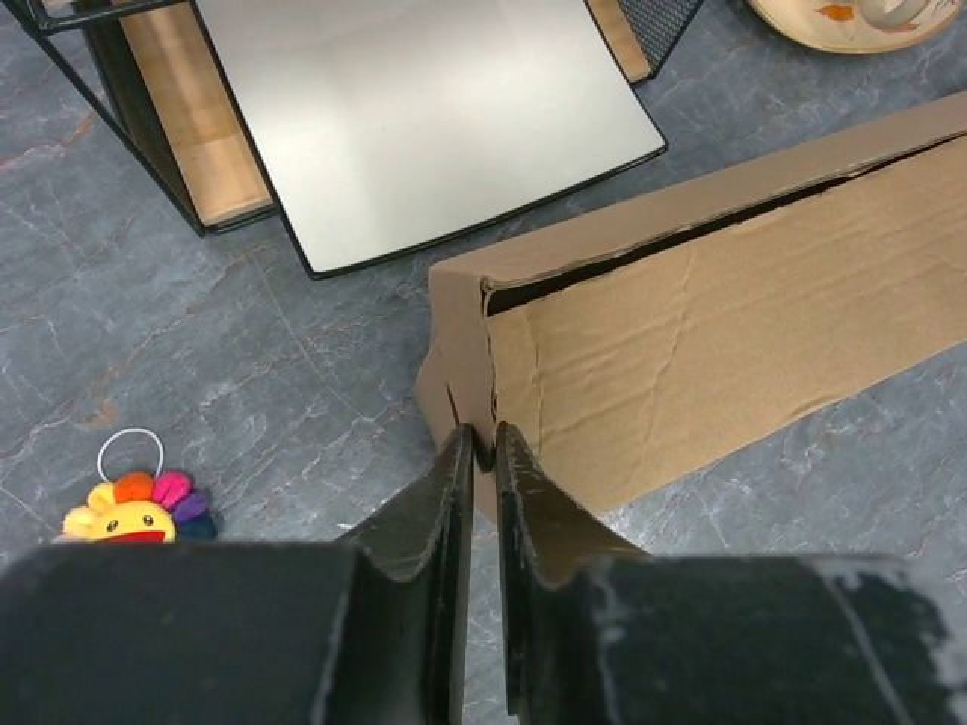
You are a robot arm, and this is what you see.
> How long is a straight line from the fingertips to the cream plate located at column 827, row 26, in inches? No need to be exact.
Around 17 inches, I'd say.
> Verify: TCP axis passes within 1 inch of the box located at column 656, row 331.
No
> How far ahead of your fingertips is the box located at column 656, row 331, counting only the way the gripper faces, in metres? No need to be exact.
Close to 0.03 metres.
